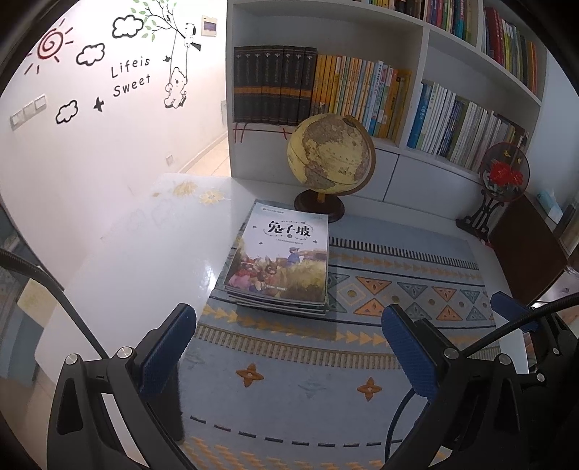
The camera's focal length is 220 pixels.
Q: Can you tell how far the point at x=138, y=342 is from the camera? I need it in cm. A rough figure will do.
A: 31
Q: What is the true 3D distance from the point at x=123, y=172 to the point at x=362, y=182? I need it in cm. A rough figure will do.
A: 164
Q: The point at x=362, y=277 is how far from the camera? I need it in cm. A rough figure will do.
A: 45
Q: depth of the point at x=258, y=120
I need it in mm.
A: 564
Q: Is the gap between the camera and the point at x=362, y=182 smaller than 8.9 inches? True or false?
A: False.
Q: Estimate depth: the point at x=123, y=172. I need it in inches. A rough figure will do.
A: 50
